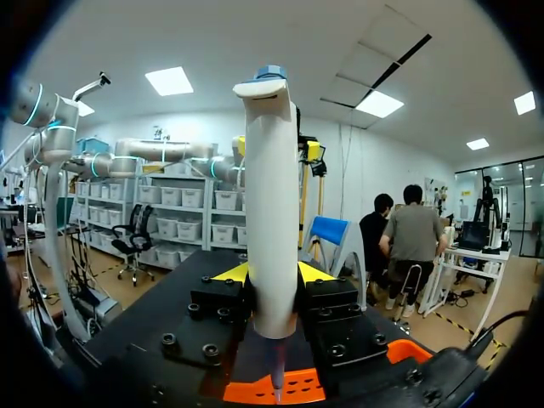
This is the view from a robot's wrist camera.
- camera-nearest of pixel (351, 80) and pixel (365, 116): pixel (351, 80)
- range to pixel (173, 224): 2.03 meters
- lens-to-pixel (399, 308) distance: 1.05 meters
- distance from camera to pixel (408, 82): 1.40 meters
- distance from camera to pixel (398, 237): 1.25 meters
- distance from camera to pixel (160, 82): 1.70 meters
